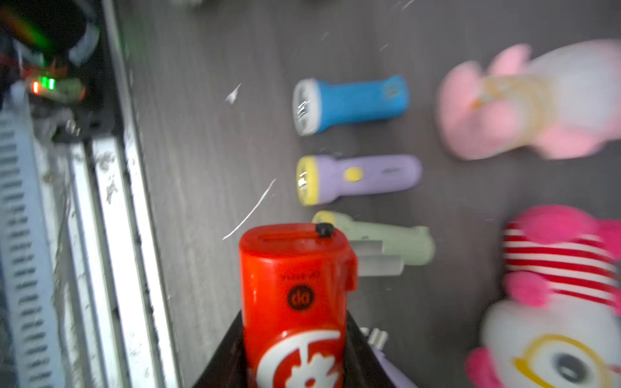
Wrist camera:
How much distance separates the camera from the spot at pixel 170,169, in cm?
Close to 21.9cm.
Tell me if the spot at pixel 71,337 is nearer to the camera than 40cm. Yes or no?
yes
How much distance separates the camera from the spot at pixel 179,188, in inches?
About 8.6in from the camera.
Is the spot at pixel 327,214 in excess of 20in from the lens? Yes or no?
no
